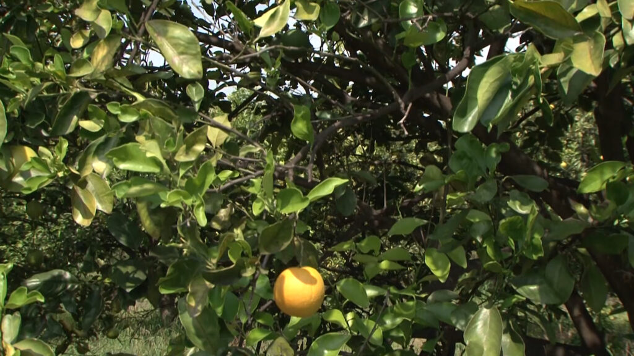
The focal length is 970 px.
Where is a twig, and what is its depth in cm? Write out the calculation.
Location: (230, 130)
Opposite edges: (199, 114), (265, 149)
Size in the image = sqrt((265 - 199)**2 + (149 - 114)**2) = 75 px
Actual size ~ 10.8 cm
Distance from the camera = focal length * actual size / size in the image = 970 * 10.8 / 75 = 139.7 cm
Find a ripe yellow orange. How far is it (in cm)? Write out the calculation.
Location: (299, 291)
Opposite edges: (280, 309), (319, 273)
Size in the image = sqrt((319 - 280)**2 + (309 - 273)**2) = 53 px
Actual size ~ 7.0 cm
Distance from the camera = focal length * actual size / size in the image = 970 * 7.0 / 53 = 128.1 cm
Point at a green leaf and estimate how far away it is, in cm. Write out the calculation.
Location: (484, 94)
Opposite edges: (460, 131), (509, 55)
Size in the image = sqrt((509 - 460)**2 + (131 - 55)**2) = 90 px
Actual size ~ 10.8 cm
Distance from the camera = focal length * actual size / size in the image = 970 * 10.8 / 90 = 116.4 cm
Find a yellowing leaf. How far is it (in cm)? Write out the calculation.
Location: (178, 47)
Opposite edges: (155, 20), (202, 77)
Size in the image = sqrt((202 - 155)**2 + (77 - 20)**2) = 74 px
Actual size ~ 10.0 cm
Distance from the camera = focal length * actual size / size in the image = 970 * 10.0 / 74 = 131.1 cm
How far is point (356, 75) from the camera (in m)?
1.845
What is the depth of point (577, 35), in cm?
113.4
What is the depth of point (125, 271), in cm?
156.6
